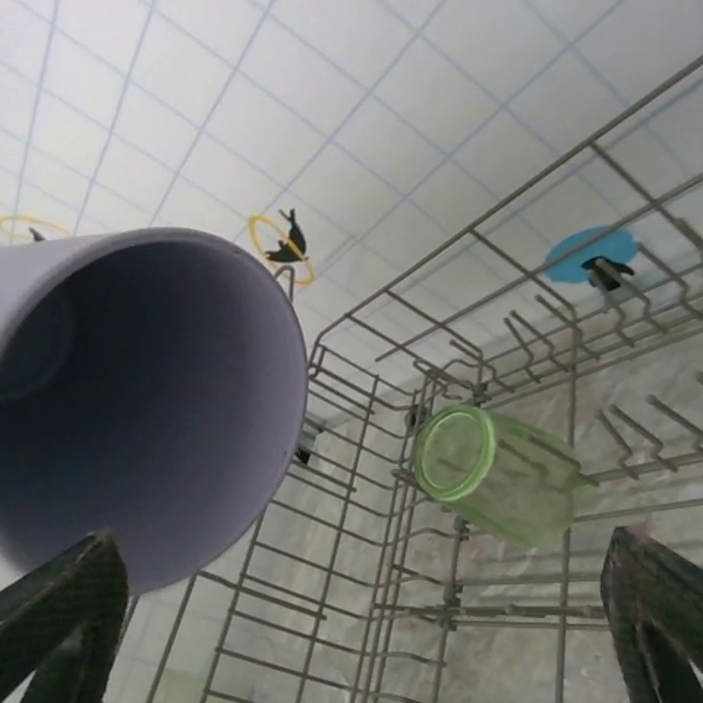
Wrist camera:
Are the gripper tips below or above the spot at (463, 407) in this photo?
The gripper tips appear below the spot at (463, 407) in the photo.

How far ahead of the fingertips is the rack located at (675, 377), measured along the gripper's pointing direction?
In the gripper's forward direction, the gap from the tips to the rack located at (675, 377) measures 29.7 centimeters.

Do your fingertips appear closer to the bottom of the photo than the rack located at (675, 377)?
Yes.

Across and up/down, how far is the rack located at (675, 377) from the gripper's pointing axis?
The sideways and vertical offset from the gripper's axis to the rack located at (675, 377) is 23.0 centimeters to the right and 12.5 centimeters down.

